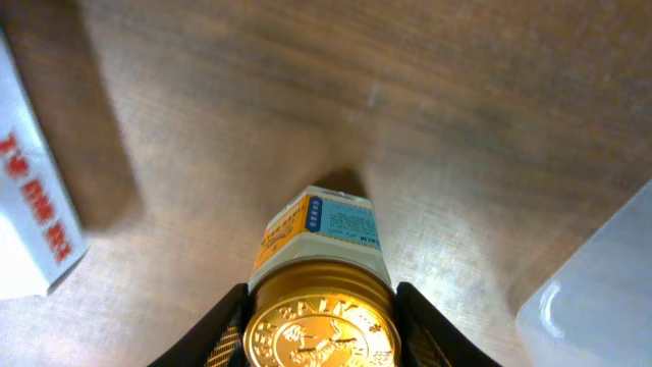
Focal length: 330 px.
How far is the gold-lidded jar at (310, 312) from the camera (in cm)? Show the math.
Real size ≈ 3.1 cm
Edges: (254, 312), (391, 312)
Size in the image = 391 - 254 = 137 px
Depth = focal length · real size / size in the image = 330 · 3.1 / 137 = 7.5 cm
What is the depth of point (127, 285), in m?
0.15
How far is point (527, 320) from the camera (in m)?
0.14
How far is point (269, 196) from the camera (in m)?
0.12
